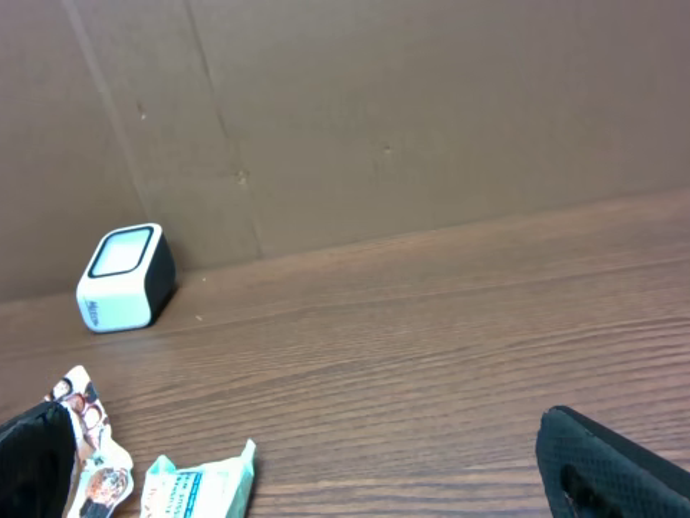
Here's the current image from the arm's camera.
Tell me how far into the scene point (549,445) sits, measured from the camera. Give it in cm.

It's roughly 9.4 centimeters from the lens.

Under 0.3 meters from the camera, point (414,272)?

No

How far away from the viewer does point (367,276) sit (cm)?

Close to 54.2 centimeters.

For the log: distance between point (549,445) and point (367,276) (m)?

I'd say 0.449 meters.

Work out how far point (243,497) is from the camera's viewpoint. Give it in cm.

Estimated at 29.0 centimeters.

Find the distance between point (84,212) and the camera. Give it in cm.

Somewhere near 63.6 centimeters.

